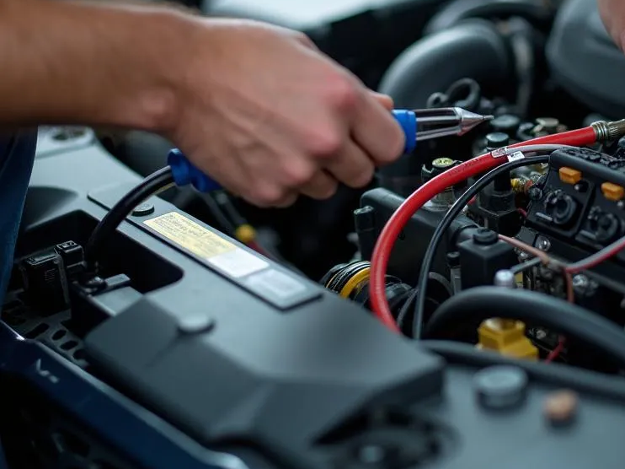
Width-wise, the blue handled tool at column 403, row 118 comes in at 0.023 m.
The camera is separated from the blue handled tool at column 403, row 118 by 0.828 m.
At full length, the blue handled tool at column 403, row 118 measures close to 0.170 m.
